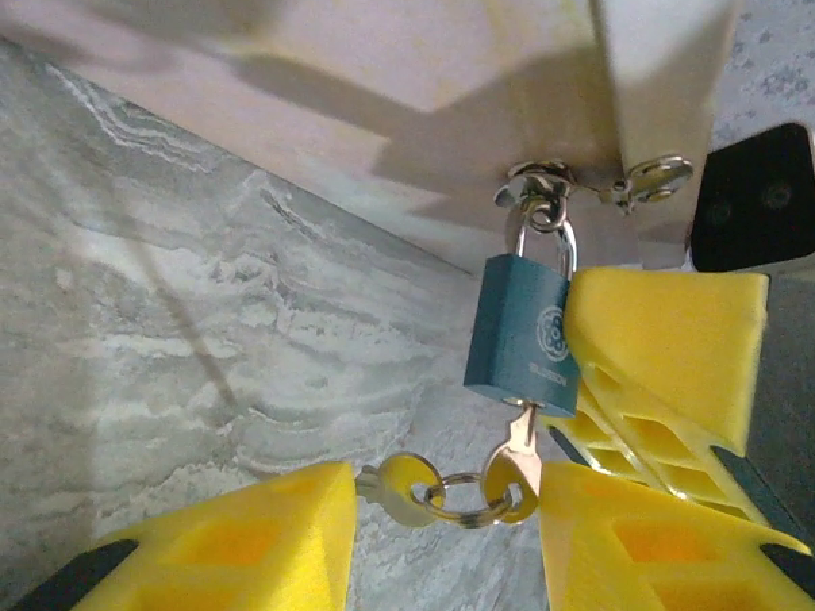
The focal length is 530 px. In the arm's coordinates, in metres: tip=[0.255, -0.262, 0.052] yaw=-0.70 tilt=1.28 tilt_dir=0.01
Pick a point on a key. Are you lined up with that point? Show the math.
Key: pixel (518, 453)
Spot straight below the gripper: (446, 491)
Offset right in the image ≈ 0.003 m
Offset up in the image ≈ 0.006 m
Image right, in the arm's axes = (cos(yaw), sin(yaw)) = (cos(-0.70), sin(-0.70)) = (0.765, -0.644)
Image up, in the arm's axes = (-sin(yaw), cos(yaw)) = (0.644, 0.765)
Move = offset right · image right + offset up · image up = 0.003 · (0.765, -0.644) + 0.006 · (0.644, 0.765) = (0.006, 0.003) m
New position = tip + move = (0.255, -0.262) + (0.006, 0.003) = (0.261, -0.259) m
Distance to move = √(0.006² + 0.003²) = 0.007 m
Lined up (within 0.02 m)? 0.007 < 0.02, so yes
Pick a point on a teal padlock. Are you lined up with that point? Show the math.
Teal padlock: pixel (525, 329)
Spot straight below the gripper: (446, 491)
Offset right in the image ≈ 0.000 m
Offset up in the image ≈ 0.028 m
Image right, in the arm's axes = (cos(yaw), sin(yaw)) = (cos(-0.70), sin(-0.70)) = (0.765, -0.644)
Image up, in the arm's axes = (-sin(yaw), cos(yaw)) = (0.644, 0.765)
Move = offset right · image right + offset up · image up = 0.000 · (0.765, -0.644) + 0.028 · (0.644, 0.765) = (0.018, 0.021) m
New position = tip + move = (0.255, -0.262) + (0.018, 0.021) = (0.273, -0.241) m
Distance to move = √(0.018² + 0.021²) = 0.028 m
Lined up (within 0.02 m)? 0.028 ≥ 0.02, so no
